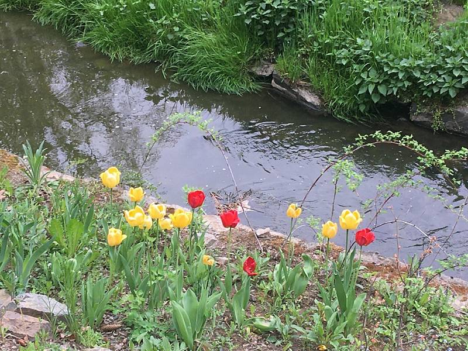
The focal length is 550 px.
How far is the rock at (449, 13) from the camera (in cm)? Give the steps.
Endpoints: (435, 19), (463, 10)
Physical size ≈ 33.0 cm
Size in pixels = √((463 - 435)² + (19 - 10)²) = 29 px
Depth = focal length · physical size / size in pixels = 550 · 33.0 / 29 = 625.9 cm
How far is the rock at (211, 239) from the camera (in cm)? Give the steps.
Endpoints: (208, 232), (208, 247)
Physical size ≈ 9.3 cm
Size in pixels = 247 - 232 = 15 px
Depth = focal length · physical size / size in pixels = 550 · 9.3 / 15 = 341.0 cm
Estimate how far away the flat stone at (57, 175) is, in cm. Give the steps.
Endpoints: (40, 169), (73, 181)
Physical size ≈ 26.7 cm
Size in pixels = √((73 - 40)² + (181 - 169)²) = 35 px
Depth = focal length · physical size / size in pixels = 550 · 26.7 / 35 = 419.6 cm
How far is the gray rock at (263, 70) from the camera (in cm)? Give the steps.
Endpoints: (250, 69), (274, 69)
Physical size ≈ 28.2 cm
Size in pixels = 274 - 250 = 24 px
Depth = focal length · physical size / size in pixels = 550 · 28.2 / 24 = 646.2 cm
